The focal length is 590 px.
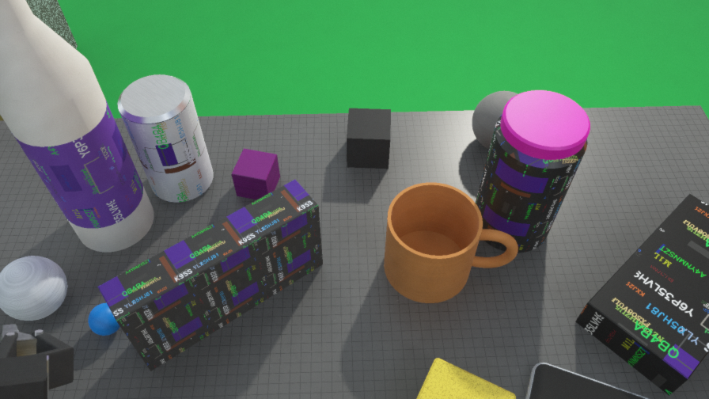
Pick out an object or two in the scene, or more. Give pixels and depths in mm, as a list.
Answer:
- ball (102,321): 506 mm
- cube (255,174): 595 mm
- box (216,274): 471 mm

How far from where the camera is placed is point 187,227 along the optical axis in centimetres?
59.9

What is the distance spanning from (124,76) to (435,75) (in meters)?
1.140

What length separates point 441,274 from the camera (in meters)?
0.506

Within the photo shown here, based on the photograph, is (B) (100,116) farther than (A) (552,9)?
No

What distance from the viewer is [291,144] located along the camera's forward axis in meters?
0.671

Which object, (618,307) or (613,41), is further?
(613,41)

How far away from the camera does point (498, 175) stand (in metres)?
0.512

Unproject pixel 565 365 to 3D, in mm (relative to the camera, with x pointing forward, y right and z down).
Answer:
(509, 182, 143)

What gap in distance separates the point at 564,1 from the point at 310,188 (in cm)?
220.9

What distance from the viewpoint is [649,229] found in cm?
59.8

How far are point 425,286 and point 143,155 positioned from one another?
0.293m

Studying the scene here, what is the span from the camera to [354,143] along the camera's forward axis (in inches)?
24.39

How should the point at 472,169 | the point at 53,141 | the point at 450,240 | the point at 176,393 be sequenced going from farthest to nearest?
1. the point at 472,169
2. the point at 450,240
3. the point at 176,393
4. the point at 53,141

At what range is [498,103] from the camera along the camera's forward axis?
0.620 metres

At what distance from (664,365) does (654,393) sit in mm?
34

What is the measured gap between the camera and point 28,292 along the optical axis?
1.629 ft

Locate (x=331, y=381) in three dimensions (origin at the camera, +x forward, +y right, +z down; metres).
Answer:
(0.499, -0.019, 0.154)
